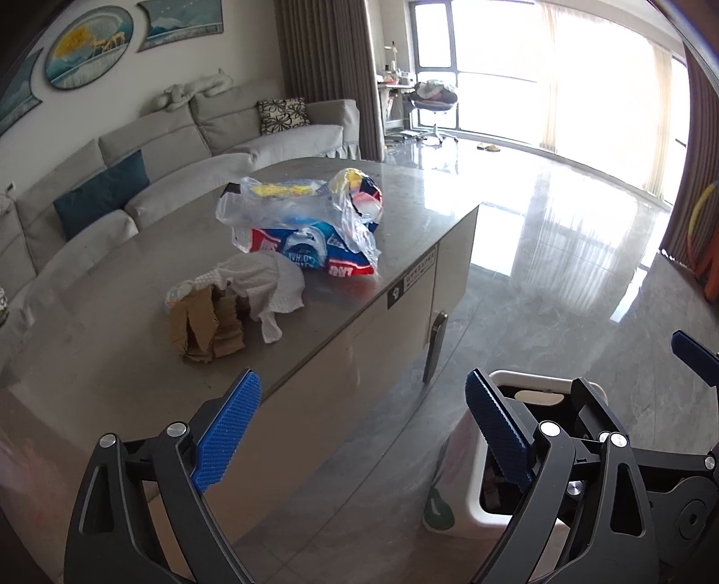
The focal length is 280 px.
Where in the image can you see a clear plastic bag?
[306,220]

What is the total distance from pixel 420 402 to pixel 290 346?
1.554ft

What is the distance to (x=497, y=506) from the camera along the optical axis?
0.374 m

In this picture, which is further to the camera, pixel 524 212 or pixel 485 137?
pixel 485 137

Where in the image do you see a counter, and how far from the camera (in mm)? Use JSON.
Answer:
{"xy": [135, 360], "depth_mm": 237}

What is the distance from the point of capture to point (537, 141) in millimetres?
2586

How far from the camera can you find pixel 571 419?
306mm

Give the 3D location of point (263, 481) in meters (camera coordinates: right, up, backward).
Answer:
(-0.114, -0.211, -0.257)

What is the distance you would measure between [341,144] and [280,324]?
6.306 ft

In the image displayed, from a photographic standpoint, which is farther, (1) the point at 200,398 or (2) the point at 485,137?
(2) the point at 485,137

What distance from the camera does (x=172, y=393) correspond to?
0.677 ft

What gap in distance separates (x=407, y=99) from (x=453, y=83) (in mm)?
793

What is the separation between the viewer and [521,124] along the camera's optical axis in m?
2.604

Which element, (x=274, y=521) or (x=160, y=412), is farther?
(x=274, y=521)

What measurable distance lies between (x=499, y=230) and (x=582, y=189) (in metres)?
1.596

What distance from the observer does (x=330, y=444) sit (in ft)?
1.192

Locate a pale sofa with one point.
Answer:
[135, 180]

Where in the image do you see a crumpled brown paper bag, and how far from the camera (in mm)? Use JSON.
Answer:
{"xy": [205, 330], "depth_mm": 209}

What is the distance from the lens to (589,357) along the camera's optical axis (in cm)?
61.7

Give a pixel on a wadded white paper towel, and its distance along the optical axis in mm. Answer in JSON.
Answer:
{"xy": [265, 281], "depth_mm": 269}

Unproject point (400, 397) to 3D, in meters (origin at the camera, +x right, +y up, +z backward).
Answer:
(0.095, -0.233, -0.633)

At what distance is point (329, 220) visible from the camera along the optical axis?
0.781ft
